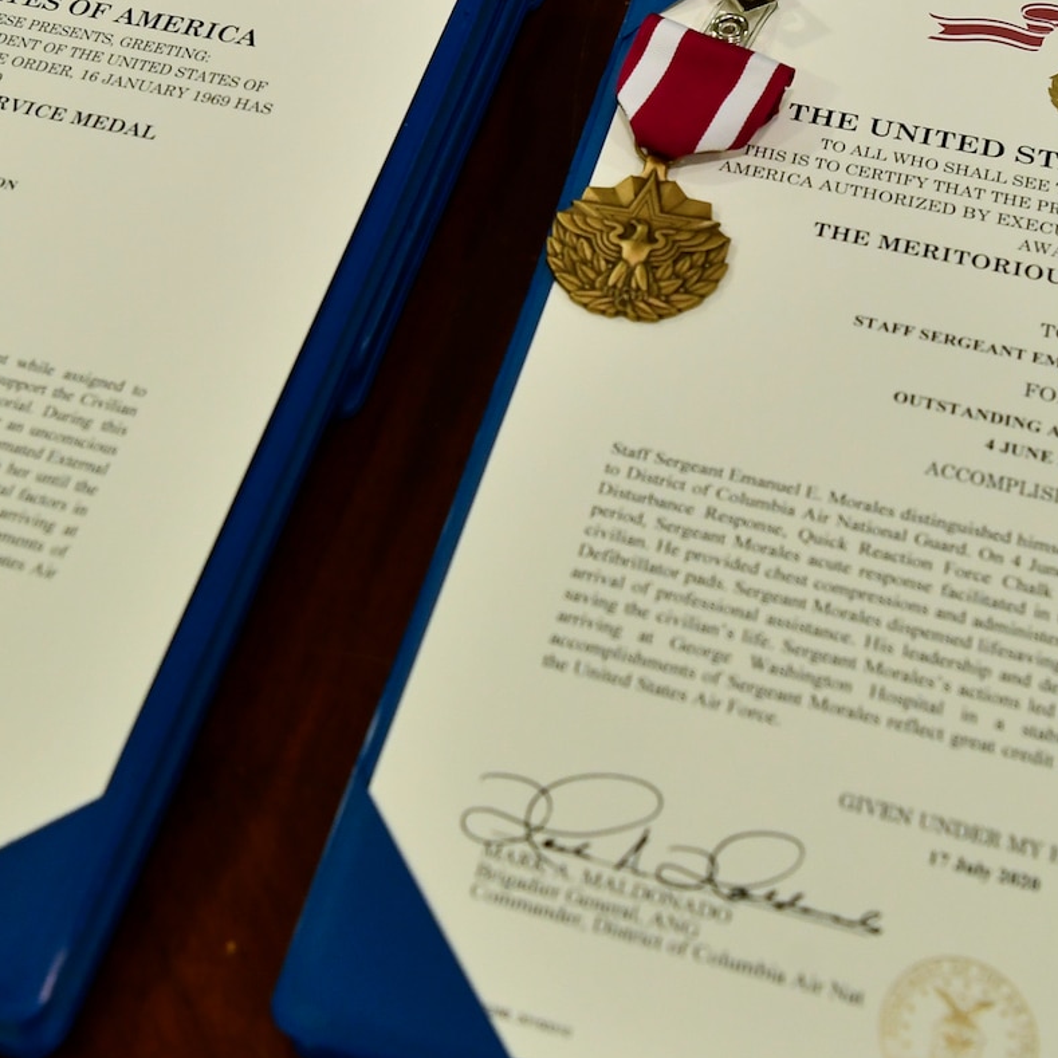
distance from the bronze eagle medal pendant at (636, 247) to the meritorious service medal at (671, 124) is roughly 3.3cm
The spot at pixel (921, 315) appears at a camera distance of 39.1cm.
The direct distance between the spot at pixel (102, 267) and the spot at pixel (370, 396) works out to 6.6cm.
